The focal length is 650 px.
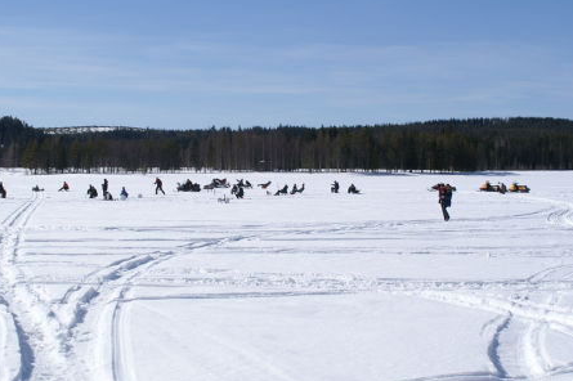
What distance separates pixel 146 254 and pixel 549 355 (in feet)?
32.4

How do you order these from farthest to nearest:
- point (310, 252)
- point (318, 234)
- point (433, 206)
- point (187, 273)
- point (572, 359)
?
point (433, 206) > point (318, 234) > point (310, 252) > point (187, 273) > point (572, 359)

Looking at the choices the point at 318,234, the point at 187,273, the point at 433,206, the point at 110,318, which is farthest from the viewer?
the point at 433,206

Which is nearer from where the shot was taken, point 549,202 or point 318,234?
point 318,234

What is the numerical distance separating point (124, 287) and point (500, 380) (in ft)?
21.5

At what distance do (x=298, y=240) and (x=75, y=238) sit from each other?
634 cm

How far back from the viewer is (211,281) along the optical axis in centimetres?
1175

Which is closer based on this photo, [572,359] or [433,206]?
[572,359]

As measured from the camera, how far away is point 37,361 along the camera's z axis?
260 inches

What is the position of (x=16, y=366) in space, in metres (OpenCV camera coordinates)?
(-2.70, 1.75, 6.36)

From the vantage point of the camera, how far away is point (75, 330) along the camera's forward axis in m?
7.94

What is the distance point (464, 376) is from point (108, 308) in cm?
508

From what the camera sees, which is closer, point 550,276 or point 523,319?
point 523,319

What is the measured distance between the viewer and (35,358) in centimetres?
670

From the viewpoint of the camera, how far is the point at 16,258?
1414cm

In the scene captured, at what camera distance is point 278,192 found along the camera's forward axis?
44.2 metres

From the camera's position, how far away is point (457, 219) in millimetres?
26022

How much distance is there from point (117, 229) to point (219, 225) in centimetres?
356

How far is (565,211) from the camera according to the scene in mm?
30732

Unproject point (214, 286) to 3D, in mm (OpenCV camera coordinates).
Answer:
(-1264, 1662, 11275)

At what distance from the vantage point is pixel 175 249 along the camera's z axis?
16.2m

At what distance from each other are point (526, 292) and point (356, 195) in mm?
33182

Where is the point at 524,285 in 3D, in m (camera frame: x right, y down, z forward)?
(4.20, 1.67, 11.92)
